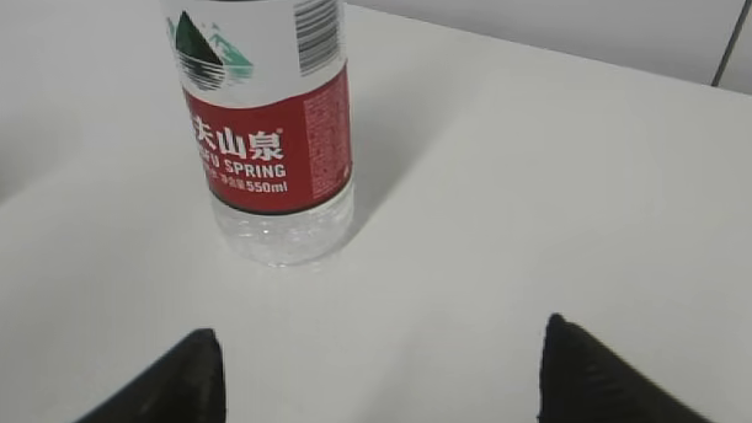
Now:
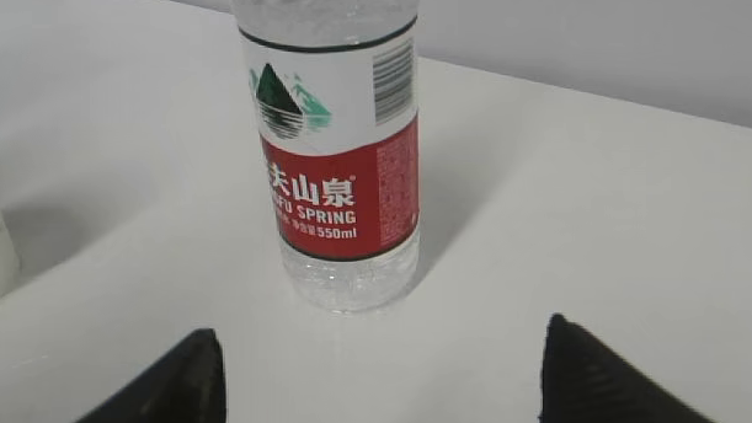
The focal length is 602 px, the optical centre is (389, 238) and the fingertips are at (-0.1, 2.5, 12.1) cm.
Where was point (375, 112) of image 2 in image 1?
[300, 63]
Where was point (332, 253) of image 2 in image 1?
[264, 208]
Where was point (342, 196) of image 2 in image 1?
[270, 149]
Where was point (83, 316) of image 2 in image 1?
[6, 275]
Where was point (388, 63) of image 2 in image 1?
[311, 12]
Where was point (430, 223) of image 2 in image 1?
[364, 175]
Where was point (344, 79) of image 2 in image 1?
[264, 28]
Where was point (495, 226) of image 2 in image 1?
[430, 177]
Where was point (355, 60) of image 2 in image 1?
[275, 9]
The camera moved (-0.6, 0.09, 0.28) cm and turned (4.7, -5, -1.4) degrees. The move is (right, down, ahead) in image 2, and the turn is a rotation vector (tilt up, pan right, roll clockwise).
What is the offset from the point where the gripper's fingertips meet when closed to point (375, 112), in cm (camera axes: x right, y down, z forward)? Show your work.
Same point in image 1: (300, 63)
Lens distortion: small
With the camera's turn undone = (300, 63) rotated by (-4.7, 5, 1.4) degrees = (358, 115)
Disparity in x = 358 - 375 = -17 px
Pixels from centre = 358 - 389 = -31 px
Depth = (focal length * move right - pixels from centre * move ahead) / disparity = (602 * (-0.6) - (-31) * 0.28) / (-17) = (-361.2 - (-8.68)) / (-17) = -352.52 / (-17) = 20.7 cm
Right of the camera = (x - centre x) * depth / focal length = (375 - 389) * 20.7 / 602 = -0.5 cm
Down from the camera = (y - centre y) * depth / focal length = (112 - 238) * 20.7 / 602 = -4.3 cm
Offset = (right, down, depth) - fingertips = (-0.5, -4.3, 20.7) - (-0.1, 2.5, 12.1) = (-0.4, -6.8, 8.6) cm
Between the fingers? no
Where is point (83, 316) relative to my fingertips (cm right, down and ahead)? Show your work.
Same point in image 1: (6, 275)
Lens distortion: small, but the point shifts too little to triangulate reliably
Depth by eye: about 28.6 cm
Right of the camera = (x - centre x) * depth / focal length = (83 - 389) * 28.6 / 602 = -14.5 cm
Down from the camera = (y - centre y) * depth / focal length = (316 - 238) * 28.6 / 602 = 3.7 cm
Offset = (right, down, depth) - fingertips = (-14.5, 3.7, 28.6) - (-0.1, 2.5, 12.1) = (-14.4, 1.2, 16.5) cm
Between the fingers? no
